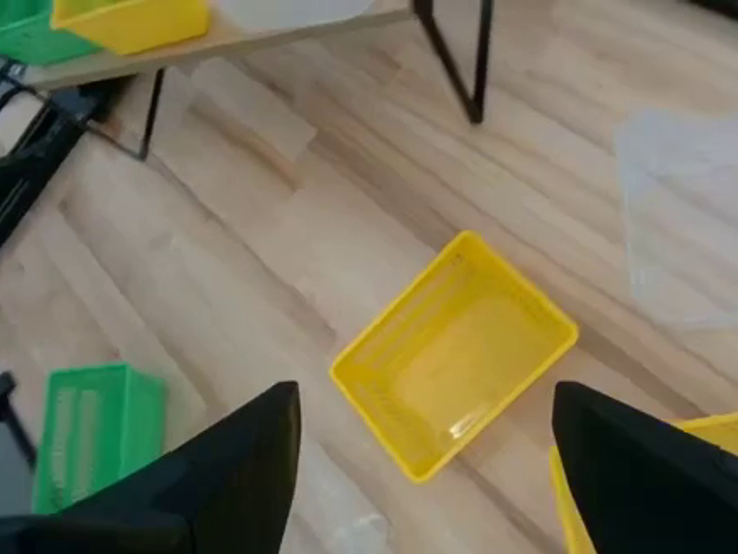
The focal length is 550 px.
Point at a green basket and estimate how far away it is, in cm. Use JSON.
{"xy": [103, 436], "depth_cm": 56.9}
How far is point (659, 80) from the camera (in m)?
0.423
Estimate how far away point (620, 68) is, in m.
0.438
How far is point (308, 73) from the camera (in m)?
0.570
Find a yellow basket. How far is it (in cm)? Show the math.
Pixel: (472, 335)
Endpoints: (393, 302), (501, 410)
Span in pixels = sqrt((501 - 393)^2 + (410 - 302)^2) = 153 px
Real span: about 11.7 cm
Depth = focal length * real span / span in pixels = 550 * 11.7 / 153 = 42.1 cm
